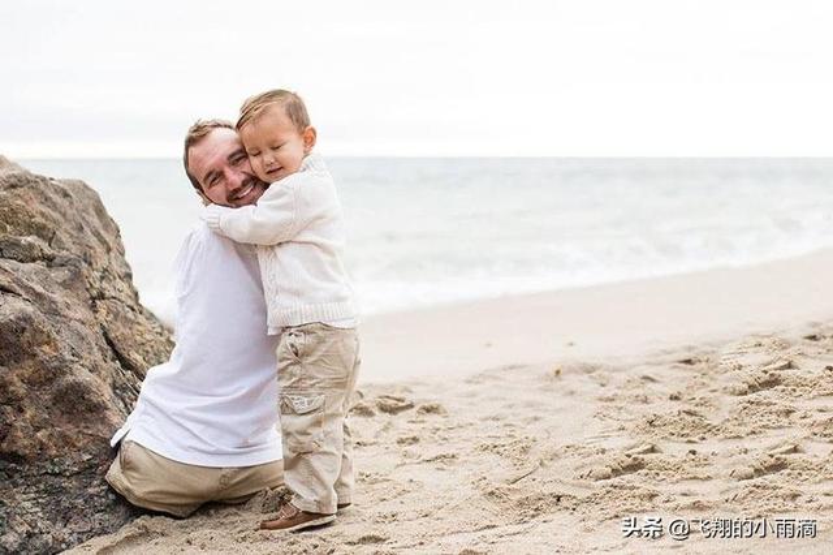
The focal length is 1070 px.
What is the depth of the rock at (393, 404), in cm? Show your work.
Edges: (376, 404), (414, 406)
Physical span ≈ 19.5 cm
Span in the image = √((414 − 376)² + (406 − 404)²) = 38 px
Distance from the camera = focal length × physical span / span in the image = 1070 × 19.5 / 38 = 549.1 cm
